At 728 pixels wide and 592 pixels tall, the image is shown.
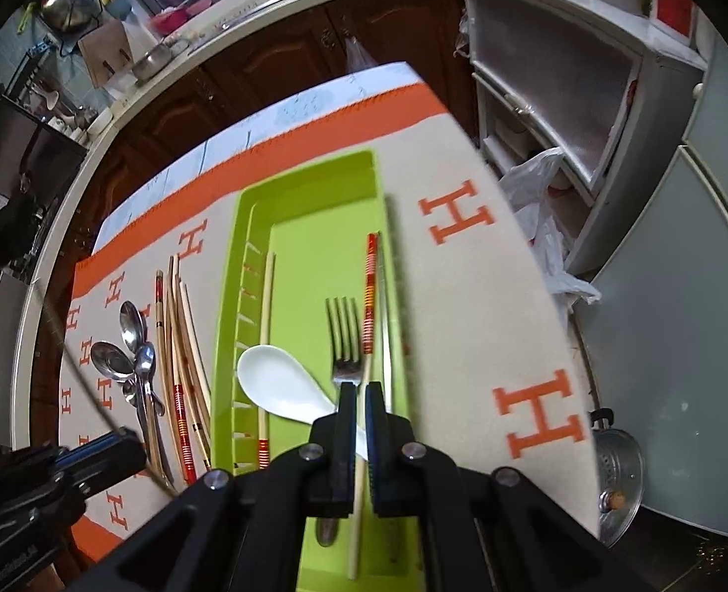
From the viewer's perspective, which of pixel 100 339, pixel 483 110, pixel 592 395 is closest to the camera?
pixel 100 339

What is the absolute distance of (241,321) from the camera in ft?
0.66

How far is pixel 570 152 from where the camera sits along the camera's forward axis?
449 mm

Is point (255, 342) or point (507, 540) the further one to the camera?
point (255, 342)

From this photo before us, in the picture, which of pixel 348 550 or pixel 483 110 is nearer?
pixel 348 550

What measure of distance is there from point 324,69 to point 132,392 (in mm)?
883

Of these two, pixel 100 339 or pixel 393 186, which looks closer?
pixel 393 186

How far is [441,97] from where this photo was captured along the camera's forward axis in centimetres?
82.1

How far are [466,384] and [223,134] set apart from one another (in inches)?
19.18

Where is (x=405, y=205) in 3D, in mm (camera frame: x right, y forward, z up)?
(33, 231, 71)

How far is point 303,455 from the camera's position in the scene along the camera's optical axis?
75mm

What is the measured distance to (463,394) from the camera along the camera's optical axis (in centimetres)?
16.7

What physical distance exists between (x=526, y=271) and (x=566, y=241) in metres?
0.62

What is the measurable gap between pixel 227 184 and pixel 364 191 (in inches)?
7.49

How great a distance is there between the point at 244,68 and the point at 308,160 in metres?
0.66

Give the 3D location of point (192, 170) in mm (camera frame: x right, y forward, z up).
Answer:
(-263, 388, 197)

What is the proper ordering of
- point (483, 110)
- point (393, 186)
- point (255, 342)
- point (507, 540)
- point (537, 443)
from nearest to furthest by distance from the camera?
point (507, 540) < point (537, 443) < point (255, 342) < point (393, 186) < point (483, 110)

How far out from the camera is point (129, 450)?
0.10 meters

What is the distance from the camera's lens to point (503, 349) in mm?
167

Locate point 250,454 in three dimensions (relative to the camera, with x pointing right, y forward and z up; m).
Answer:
(-0.076, 0.173, -0.105)

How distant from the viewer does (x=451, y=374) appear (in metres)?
0.17

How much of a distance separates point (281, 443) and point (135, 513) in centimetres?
23.0

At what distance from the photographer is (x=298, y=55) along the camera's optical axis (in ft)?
2.08
